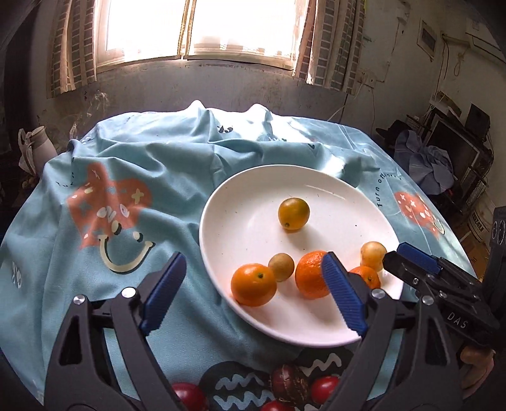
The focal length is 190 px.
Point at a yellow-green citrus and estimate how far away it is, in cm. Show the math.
Pixel: (293, 214)
Edges: (290, 198), (298, 230)
Apparent size = sqrt((298 - 290)**2 + (230 - 198)**2) = 33 px
Physical size ~ 4.0 cm
Distance = focal length * physical size / apparent size = 190 * 4.0 / 33 = 23.0 cm
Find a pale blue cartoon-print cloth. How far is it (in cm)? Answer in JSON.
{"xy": [151, 170], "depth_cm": 23.9}
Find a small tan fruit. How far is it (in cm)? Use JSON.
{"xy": [281, 266], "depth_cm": 17.5}
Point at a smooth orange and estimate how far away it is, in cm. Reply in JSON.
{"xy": [253, 284], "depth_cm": 13.3}
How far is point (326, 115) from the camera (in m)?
1.024
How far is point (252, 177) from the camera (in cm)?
27.2
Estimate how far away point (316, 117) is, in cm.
102.8
